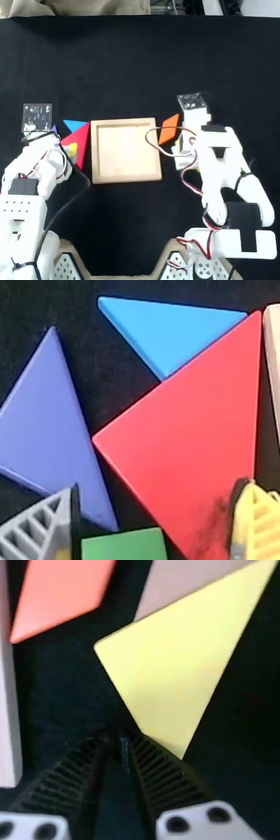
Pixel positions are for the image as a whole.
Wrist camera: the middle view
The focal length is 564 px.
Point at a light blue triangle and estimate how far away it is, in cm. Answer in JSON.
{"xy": [169, 330], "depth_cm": 17.7}
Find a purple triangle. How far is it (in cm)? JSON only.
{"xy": [41, 431], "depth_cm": 16.6}
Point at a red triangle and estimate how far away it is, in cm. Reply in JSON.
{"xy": [192, 455], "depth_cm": 16.5}
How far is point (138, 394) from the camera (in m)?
0.179
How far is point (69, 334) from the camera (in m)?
0.184
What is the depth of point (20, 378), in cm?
17.1
